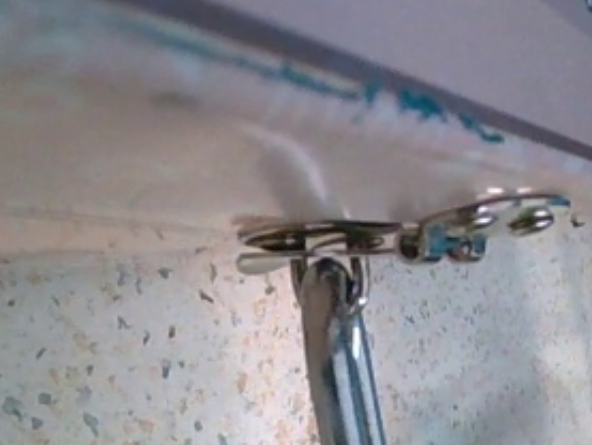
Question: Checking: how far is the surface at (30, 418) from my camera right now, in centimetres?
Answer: Somewhere near 12.9 cm.

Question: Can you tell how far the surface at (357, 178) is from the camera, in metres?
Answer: Somewhere near 0.074 m.

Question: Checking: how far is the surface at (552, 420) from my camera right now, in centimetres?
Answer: About 32.4 cm.

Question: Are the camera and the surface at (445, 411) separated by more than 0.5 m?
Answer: No

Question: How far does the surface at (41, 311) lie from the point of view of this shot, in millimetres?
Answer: It's 134 mm away.

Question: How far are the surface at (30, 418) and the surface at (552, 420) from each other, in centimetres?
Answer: Approximately 24.8 cm.

